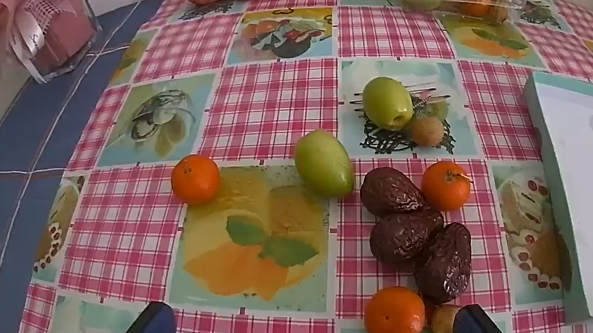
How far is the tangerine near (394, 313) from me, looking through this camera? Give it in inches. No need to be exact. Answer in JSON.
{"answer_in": 7}
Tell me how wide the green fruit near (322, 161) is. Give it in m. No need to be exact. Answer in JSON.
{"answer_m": 0.04}
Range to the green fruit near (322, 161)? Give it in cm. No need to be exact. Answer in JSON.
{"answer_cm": 22}
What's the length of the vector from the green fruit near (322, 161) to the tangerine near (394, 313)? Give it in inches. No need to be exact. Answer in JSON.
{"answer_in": 4}
